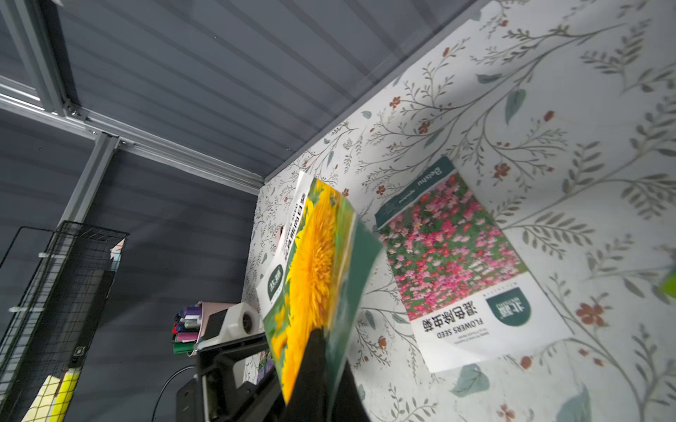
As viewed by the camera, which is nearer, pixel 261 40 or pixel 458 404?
pixel 458 404

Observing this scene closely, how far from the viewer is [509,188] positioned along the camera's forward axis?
0.683 ft

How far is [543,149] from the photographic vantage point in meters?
0.197

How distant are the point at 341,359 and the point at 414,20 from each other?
40.7cm

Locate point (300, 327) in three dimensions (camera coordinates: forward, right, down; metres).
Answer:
(0.102, -0.012, 0.049)

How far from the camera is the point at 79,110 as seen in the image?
52.7 cm

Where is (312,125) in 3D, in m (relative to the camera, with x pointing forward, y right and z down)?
(0.534, -0.034, -0.172)

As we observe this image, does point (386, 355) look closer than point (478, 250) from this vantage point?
No

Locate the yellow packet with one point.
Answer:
(315, 263)

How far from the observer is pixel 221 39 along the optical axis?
1.223 ft

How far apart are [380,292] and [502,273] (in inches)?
5.12

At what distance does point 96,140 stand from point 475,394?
79.4cm

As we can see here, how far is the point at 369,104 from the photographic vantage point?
40.4cm

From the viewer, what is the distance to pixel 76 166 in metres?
0.516

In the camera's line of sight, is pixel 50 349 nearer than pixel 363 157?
No

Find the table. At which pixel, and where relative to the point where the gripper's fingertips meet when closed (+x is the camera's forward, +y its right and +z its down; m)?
(548, 109), offset (0.106, 0.188, -0.128)

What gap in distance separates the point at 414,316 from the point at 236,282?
0.559 metres

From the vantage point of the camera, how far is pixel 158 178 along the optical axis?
0.620 metres

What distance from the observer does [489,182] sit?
22.3 centimetres
